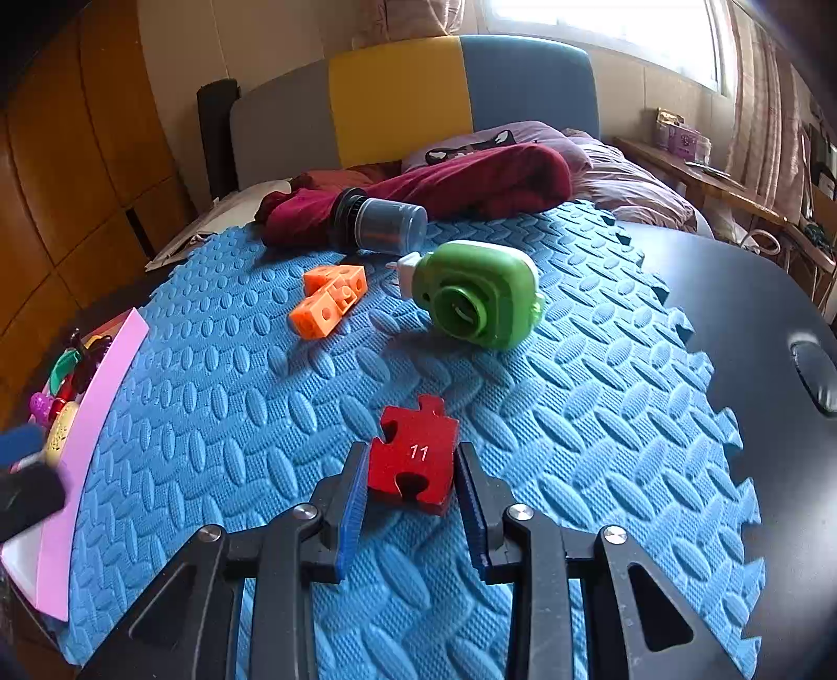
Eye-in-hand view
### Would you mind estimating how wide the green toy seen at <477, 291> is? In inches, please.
1.9 in.

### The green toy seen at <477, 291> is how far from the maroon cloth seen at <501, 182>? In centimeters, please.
17.4 cm.

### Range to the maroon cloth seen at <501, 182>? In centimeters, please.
24.6 cm.

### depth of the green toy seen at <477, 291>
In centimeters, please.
14.1 cm.

